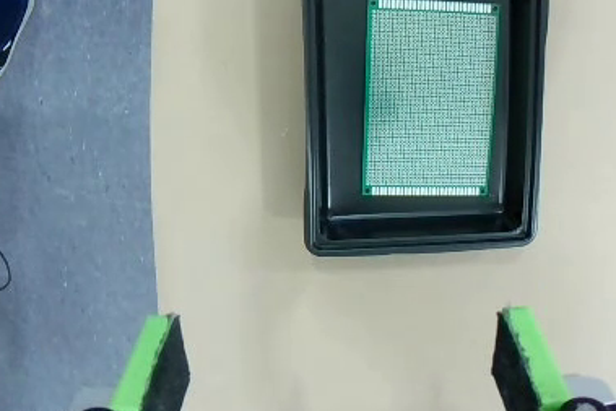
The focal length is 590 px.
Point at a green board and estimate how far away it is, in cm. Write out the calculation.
Pixel: (431, 59)
Edge pixels: (427, 195), (433, 0)
Size in pixels = √((433 − 427)² + (195 − 0)²) = 195 px
Physical size ≈ 11.9 cm
Depth = focal length × physical size / size in pixels = 590 × 11.9 / 195 = 36.0 cm
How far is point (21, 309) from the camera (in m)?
1.32
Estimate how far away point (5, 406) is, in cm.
140.0
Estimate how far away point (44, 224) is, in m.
1.27
